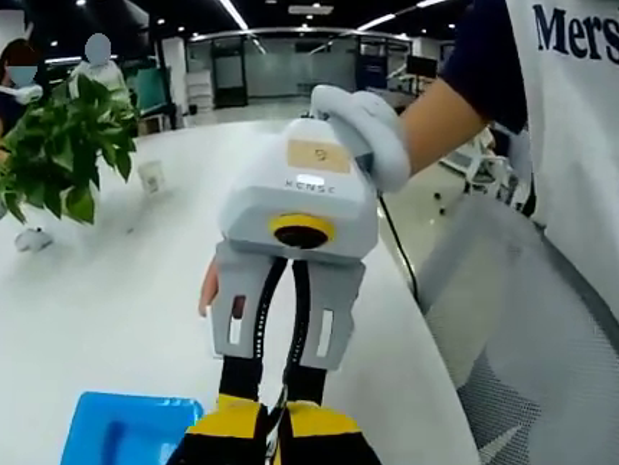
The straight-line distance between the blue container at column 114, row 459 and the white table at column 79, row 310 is 0.25m.
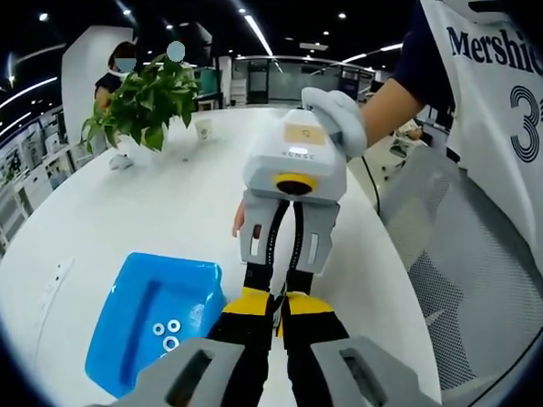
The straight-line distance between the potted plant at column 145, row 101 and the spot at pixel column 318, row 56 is 6.46m.
